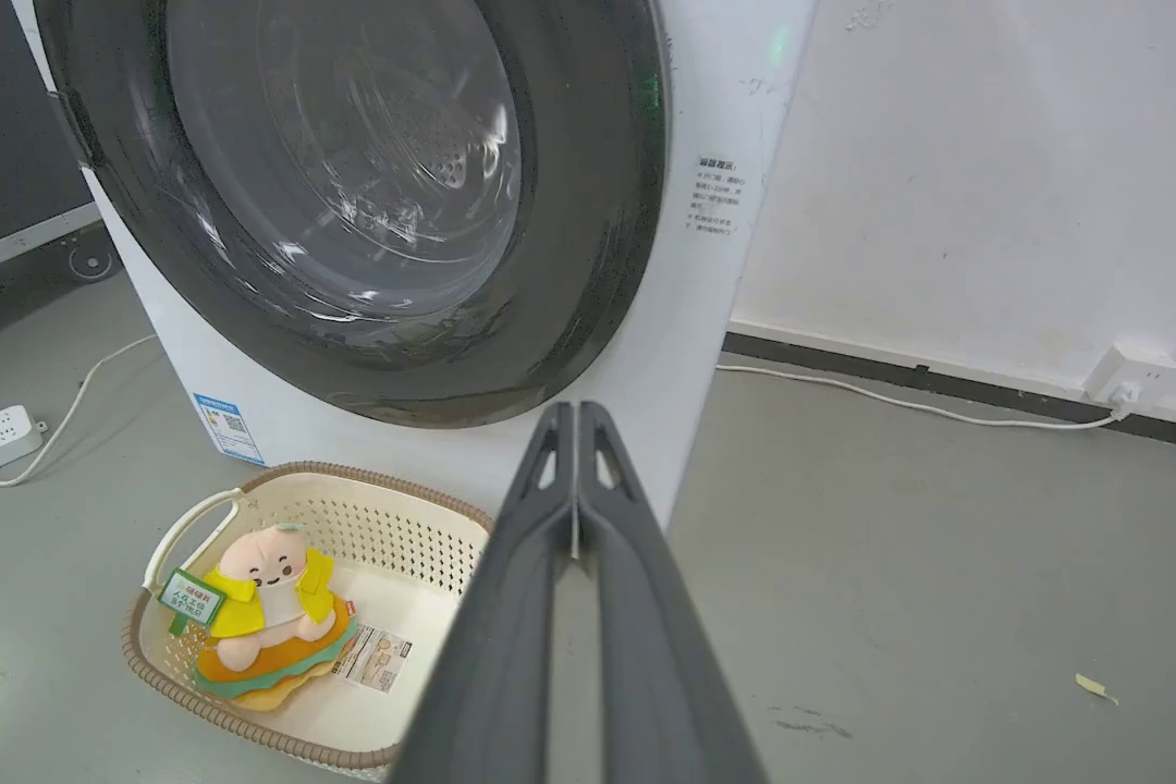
The estimated width of the plush toy is 12.8 cm.
